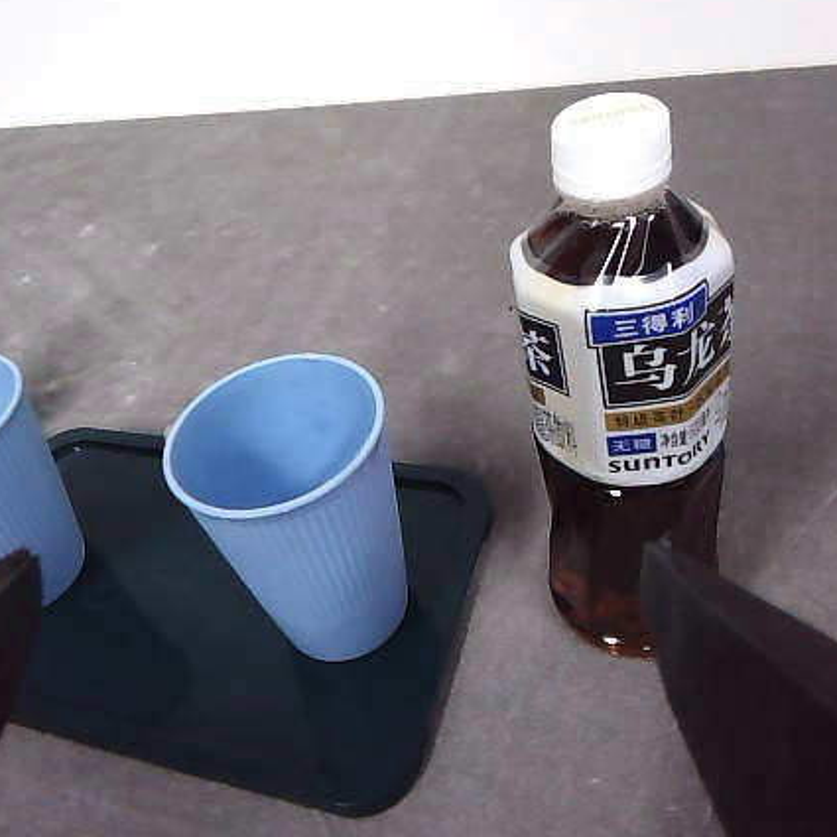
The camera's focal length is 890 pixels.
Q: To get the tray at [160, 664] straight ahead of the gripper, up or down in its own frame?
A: In the gripper's frame, pointing straight at the tray at [160, 664] requires the gripper to move down.
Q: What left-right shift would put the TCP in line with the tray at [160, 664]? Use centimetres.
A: Roughly 7.8 centimetres to the left for the tray at [160, 664].
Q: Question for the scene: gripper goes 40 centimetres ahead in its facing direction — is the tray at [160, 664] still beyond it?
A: no
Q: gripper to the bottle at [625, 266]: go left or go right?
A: Easy: right.
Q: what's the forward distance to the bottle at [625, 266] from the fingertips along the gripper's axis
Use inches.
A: I'd say 4.9 inches.
